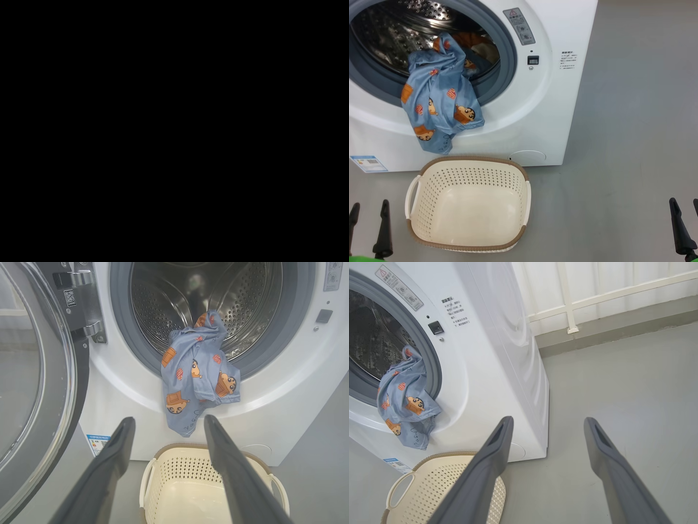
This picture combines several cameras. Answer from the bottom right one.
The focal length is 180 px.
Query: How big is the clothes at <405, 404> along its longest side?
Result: My estimate is 229 millimetres.
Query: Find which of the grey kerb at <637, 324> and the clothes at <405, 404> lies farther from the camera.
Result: The grey kerb.
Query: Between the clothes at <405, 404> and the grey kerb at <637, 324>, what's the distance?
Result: I'd say 992 millimetres.
